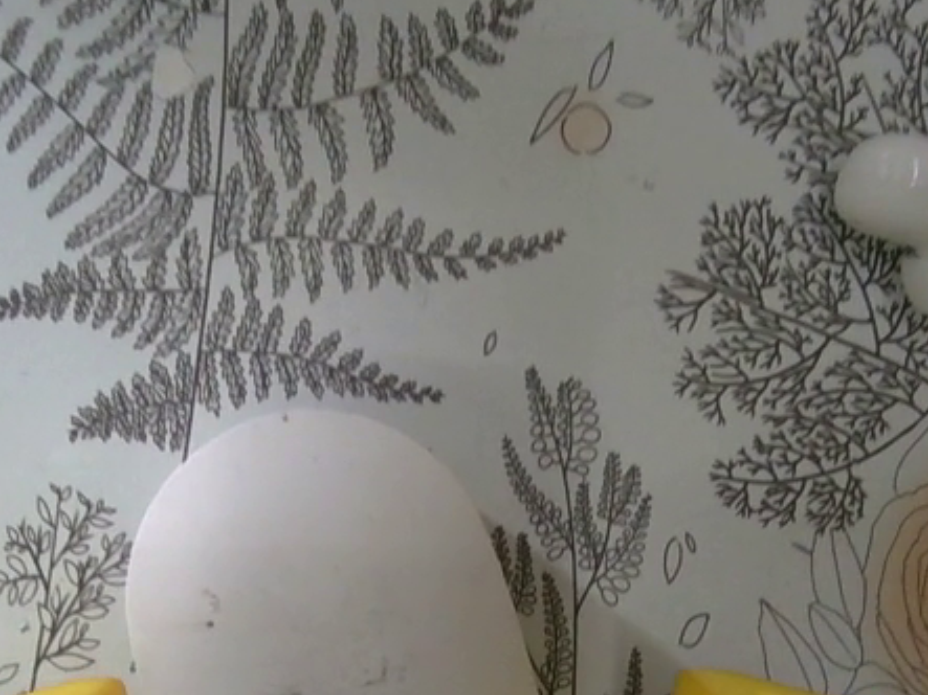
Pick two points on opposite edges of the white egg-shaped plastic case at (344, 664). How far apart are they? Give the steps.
Real span ~ 4.3 cm
Edges: (139, 692), (522, 641)
Apparent span = sqrt((522 - 139)**2 + (692 - 641)**2) = 386 px
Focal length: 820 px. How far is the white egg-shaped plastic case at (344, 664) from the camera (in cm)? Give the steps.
Depth = focal length * real span / apparent span = 820 * 4.3 / 386 = 9.1 cm
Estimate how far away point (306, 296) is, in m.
0.11
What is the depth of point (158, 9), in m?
0.11
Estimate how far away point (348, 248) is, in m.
0.11
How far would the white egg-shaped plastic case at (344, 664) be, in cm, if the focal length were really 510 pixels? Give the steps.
Depth = focal length * real span / apparent span = 510 * 4.3 / 386 = 5.7 cm
